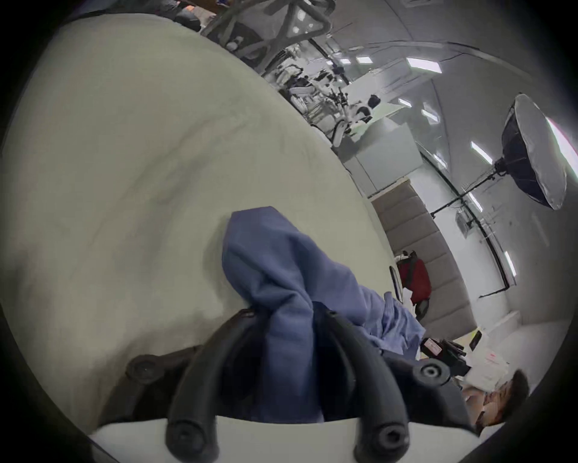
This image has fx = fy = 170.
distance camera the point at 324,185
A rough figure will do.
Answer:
Roughly 34 centimetres.
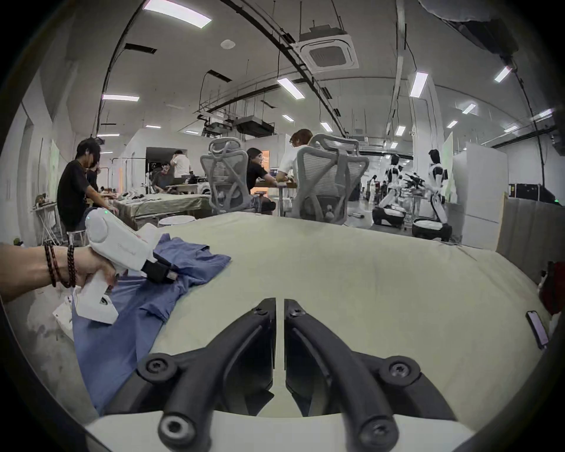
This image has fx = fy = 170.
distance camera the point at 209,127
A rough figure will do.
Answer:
Roughly 582 centimetres.
